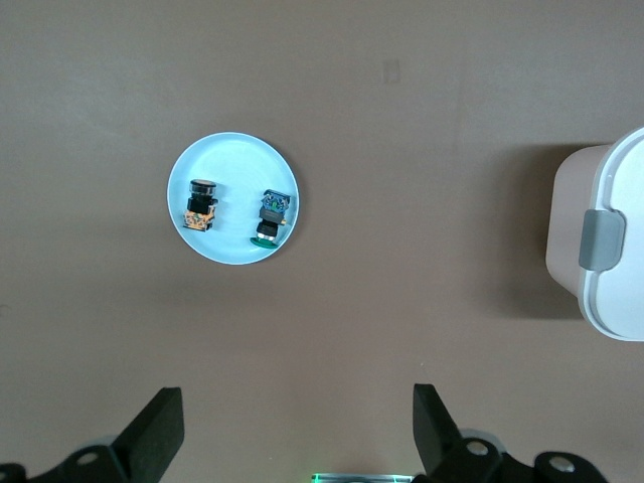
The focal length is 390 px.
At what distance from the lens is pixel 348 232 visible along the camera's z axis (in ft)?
1.86

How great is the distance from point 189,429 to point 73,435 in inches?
8.01

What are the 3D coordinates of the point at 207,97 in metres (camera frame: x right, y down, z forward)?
(-0.160, -0.203, 0.528)

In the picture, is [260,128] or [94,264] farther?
[94,264]

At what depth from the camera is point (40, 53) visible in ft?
1.71

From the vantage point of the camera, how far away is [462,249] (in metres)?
0.57

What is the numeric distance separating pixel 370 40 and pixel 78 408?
73.3cm

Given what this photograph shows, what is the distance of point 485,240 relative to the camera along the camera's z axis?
1.845 ft

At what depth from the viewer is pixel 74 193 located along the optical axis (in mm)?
565

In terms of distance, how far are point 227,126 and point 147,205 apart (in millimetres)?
167

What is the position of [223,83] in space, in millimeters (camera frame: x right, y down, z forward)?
(-137, -220, 523)

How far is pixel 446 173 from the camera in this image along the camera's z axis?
0.54 m

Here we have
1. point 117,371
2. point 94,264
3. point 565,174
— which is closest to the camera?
point 565,174

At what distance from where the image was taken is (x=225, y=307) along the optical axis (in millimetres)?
599

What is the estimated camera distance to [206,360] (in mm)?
621

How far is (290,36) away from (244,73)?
78 millimetres

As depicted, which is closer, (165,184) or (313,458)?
(165,184)

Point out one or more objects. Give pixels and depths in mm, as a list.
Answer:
- blue switch [271, 216]: 534 mm
- orange switch [201, 204]: 535 mm
- plate [234, 162]: 546 mm
